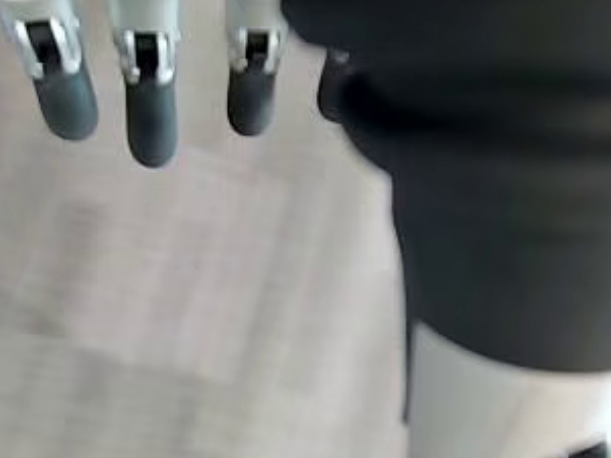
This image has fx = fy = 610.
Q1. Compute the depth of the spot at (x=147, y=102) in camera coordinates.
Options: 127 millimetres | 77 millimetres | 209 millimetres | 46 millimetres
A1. 209 millimetres

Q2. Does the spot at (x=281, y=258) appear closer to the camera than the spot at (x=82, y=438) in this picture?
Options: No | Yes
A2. No

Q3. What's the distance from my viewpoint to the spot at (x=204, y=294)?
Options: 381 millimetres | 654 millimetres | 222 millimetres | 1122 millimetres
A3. 654 millimetres

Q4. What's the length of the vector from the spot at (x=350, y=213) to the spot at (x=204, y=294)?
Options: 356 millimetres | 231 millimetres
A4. 231 millimetres

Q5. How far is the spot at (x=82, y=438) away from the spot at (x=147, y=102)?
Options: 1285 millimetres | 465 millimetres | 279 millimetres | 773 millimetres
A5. 465 millimetres

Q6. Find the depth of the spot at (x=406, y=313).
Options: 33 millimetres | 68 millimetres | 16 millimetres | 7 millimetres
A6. 68 millimetres

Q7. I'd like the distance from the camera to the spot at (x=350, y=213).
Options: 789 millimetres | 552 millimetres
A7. 789 millimetres

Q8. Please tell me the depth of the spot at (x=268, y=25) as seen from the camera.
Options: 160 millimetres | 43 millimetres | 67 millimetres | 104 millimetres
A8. 160 millimetres

